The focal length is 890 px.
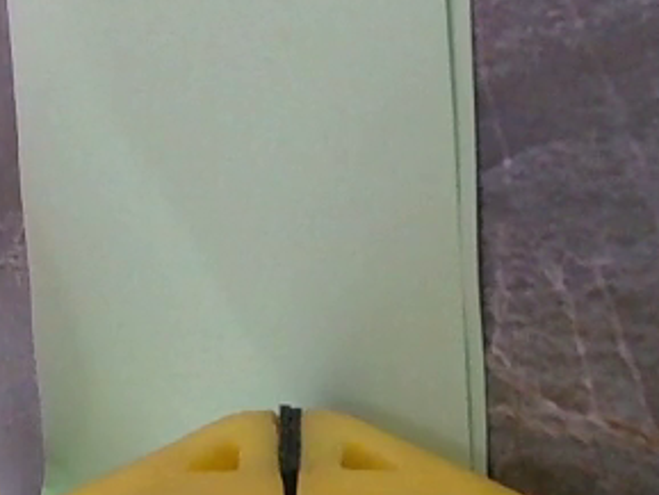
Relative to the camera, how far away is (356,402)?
9.6 cm

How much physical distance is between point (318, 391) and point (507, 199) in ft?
0.113

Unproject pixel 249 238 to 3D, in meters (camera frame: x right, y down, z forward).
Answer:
(-0.009, -0.001, 0.104)

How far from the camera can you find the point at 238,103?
101 mm

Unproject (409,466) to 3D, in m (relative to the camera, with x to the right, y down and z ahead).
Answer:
(0.007, 0.019, 0.082)

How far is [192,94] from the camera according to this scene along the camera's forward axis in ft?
0.354

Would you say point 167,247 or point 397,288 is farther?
point 167,247

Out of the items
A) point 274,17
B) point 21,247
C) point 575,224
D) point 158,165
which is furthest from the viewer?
point 21,247

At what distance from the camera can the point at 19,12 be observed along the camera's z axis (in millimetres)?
143

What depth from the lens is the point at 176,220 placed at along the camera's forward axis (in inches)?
4.54

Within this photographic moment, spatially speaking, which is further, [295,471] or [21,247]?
[21,247]

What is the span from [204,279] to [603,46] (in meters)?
0.062

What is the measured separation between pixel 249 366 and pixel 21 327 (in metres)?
0.074

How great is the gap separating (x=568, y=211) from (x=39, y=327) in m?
0.112

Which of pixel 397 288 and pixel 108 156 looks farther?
pixel 108 156

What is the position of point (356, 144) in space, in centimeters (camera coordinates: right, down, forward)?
(0.3, -1.0, 8.8)

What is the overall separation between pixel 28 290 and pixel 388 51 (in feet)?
0.330

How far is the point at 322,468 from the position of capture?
0.081m

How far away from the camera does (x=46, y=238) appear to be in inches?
5.86

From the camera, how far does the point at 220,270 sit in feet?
0.360

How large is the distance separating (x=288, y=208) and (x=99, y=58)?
45mm

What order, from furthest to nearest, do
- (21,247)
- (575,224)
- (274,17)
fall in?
1. (21,247)
2. (274,17)
3. (575,224)

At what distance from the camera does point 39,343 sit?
0.522ft
